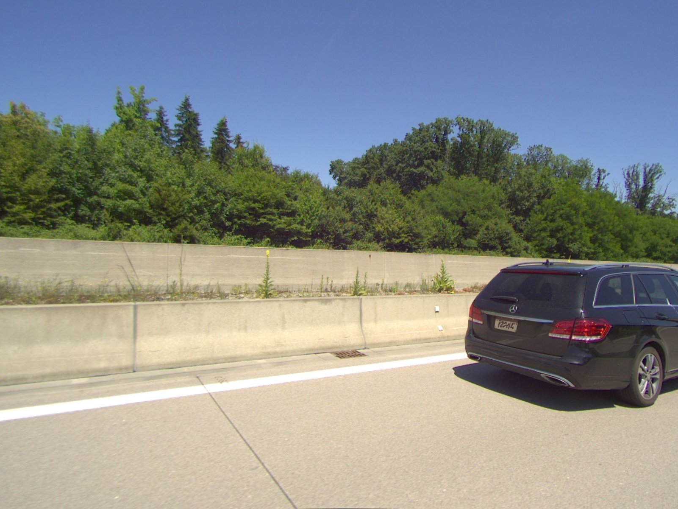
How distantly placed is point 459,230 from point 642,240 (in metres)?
35.1

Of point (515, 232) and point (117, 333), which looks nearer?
point (117, 333)

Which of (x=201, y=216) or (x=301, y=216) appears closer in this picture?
(x=201, y=216)

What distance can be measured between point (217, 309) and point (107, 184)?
92.4 ft

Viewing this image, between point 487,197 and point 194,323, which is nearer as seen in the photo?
point 194,323

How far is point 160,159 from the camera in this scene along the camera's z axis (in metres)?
29.8

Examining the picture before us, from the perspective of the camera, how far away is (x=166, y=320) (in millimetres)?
5755

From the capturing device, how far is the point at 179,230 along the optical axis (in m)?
26.8

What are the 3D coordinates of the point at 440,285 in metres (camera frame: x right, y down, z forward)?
(0.81, 0.24, 3.30)

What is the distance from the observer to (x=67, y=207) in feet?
94.7

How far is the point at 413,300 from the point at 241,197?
30.5 meters

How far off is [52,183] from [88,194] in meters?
2.20

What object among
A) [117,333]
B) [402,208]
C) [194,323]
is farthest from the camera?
[402,208]

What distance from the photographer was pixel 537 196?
5540 cm

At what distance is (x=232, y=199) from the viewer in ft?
103

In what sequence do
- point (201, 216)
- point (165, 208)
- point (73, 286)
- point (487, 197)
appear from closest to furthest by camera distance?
point (73, 286), point (165, 208), point (201, 216), point (487, 197)

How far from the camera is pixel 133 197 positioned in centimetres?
2845

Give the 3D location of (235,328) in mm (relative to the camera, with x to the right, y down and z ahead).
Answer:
(-1528, 1060, 6204)

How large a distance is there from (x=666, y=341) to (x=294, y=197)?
33.2 meters

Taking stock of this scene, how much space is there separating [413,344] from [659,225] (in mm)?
84173

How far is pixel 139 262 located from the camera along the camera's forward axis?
7.66 m

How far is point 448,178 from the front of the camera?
55854mm

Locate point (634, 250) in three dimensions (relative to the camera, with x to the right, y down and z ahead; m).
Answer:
(47.39, -0.55, 65.69)
